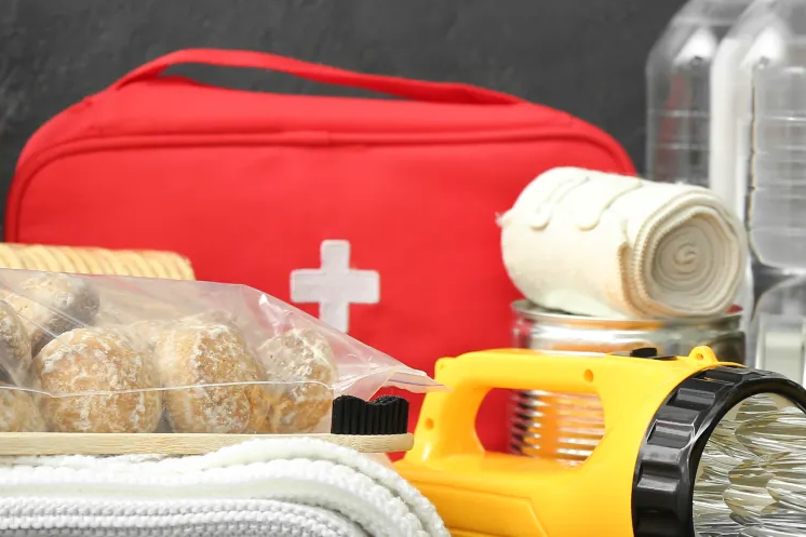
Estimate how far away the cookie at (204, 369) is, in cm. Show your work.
Edge pixels: (158, 376), (263, 376)
Actual size ≈ 4.1 cm
Apparent size = 263 - 158 = 105 px
Focal length ≈ 3770 px
Distance = focal length * actual size / apparent size = 3770 * 4.1 / 105 = 147.2 cm
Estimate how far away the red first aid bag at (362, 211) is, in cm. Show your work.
Edge pixels: (27, 140), (517, 294)
Actual size ≈ 23.3 cm
Apparent size = sqrt((517 - 27)^2 + (294 - 140)^2) = 514 px
Distance = focal length * actual size / apparent size = 3770 * 23.3 / 514 = 170.9 cm
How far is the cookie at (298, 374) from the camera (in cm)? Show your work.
Edge pixels: (297, 327), (297, 433)
Actual size ≈ 4.1 cm
Apparent size = 433 - 327 = 106 px
Distance = focal length * actual size / apparent size = 3770 * 4.1 / 106 = 145.8 cm
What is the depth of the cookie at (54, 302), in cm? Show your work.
Edge pixels: (21, 297), (99, 297)
Actual size ≈ 3.1 cm
Apparent size = 99 - 21 = 78 px
Distance = focal length * actual size / apparent size = 3770 * 3.1 / 78 = 149.8 cm
